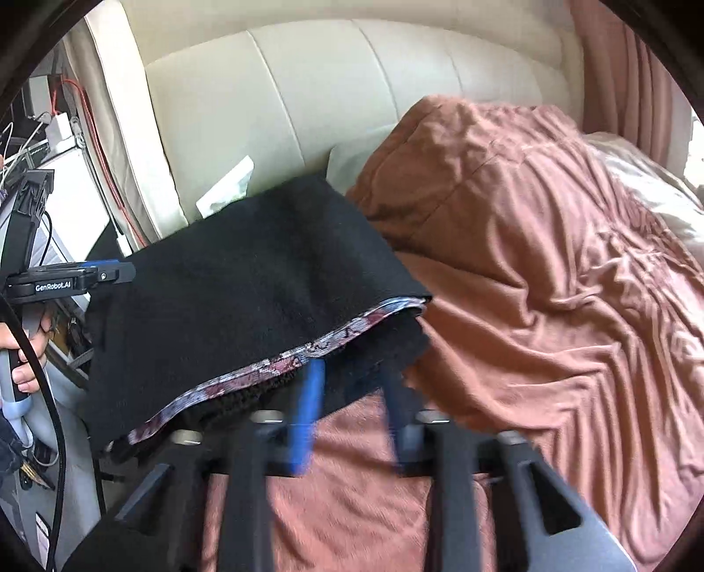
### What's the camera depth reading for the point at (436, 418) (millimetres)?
76 millimetres

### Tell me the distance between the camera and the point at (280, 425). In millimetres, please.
71 millimetres

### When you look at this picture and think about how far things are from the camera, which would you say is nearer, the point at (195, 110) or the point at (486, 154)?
the point at (486, 154)

